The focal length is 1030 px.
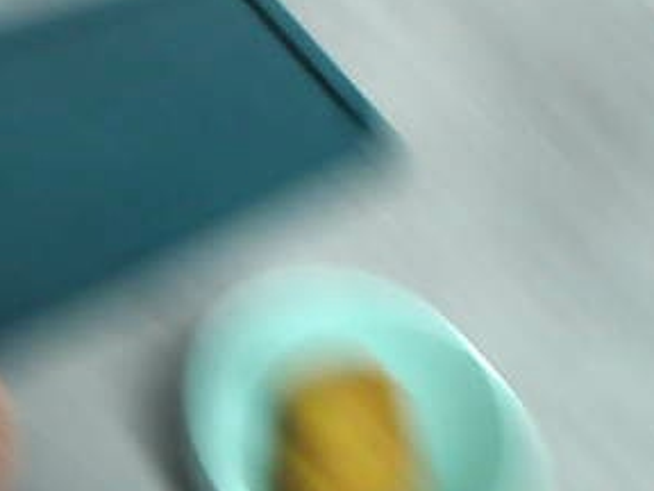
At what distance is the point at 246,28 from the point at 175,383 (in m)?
0.21

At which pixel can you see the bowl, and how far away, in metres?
[464,430], 0.402 metres

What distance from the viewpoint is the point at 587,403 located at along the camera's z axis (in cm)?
47.2

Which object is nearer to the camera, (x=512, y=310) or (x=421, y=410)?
(x=421, y=410)

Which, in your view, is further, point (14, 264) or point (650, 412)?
point (650, 412)

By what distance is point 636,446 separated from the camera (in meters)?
0.47

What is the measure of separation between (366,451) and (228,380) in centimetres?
6.5

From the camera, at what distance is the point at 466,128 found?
54.9 centimetres

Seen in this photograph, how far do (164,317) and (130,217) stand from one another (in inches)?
1.94

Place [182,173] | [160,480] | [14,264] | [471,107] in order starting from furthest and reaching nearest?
1. [471,107]
2. [182,173]
3. [14,264]
4. [160,480]

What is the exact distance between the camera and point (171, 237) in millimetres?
438

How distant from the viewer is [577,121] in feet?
1.92

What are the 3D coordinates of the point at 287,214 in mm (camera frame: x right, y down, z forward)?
(-18, -14, 470)

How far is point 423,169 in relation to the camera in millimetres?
520

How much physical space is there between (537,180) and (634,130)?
3.42 inches

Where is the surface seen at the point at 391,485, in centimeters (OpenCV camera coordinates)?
(2.3, 8.7, 37.1)

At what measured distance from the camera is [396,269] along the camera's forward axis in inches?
18.74

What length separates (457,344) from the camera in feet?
1.33
